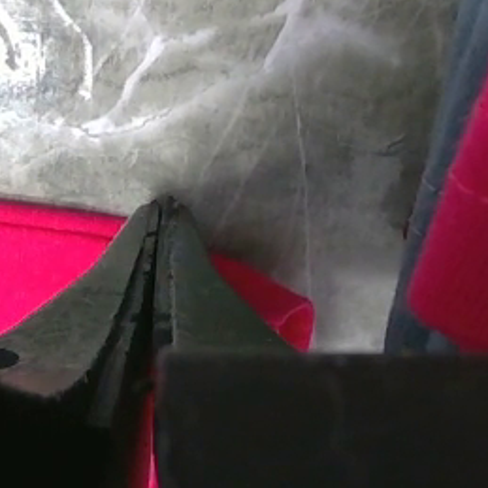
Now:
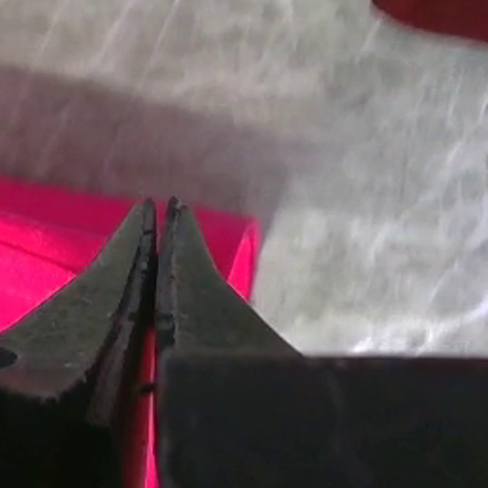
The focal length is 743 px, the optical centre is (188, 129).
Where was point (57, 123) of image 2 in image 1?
hidden
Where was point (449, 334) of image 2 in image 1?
out of view
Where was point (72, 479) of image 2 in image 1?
on the gripper
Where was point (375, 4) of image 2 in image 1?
hidden
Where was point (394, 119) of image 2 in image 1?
hidden
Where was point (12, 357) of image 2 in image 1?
on the gripper
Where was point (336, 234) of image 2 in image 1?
out of view
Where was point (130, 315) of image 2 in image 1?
on the gripper
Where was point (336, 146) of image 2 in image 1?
hidden
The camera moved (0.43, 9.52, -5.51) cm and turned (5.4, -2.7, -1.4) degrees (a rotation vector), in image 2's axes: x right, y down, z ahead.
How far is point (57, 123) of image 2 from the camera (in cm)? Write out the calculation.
Match in image 1: hidden, so can't triangulate
Depth ~ 23.4 cm
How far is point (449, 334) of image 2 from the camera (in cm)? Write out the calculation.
Match in image 1: out of view, so can't triangulate
Depth ~ 24.2 cm
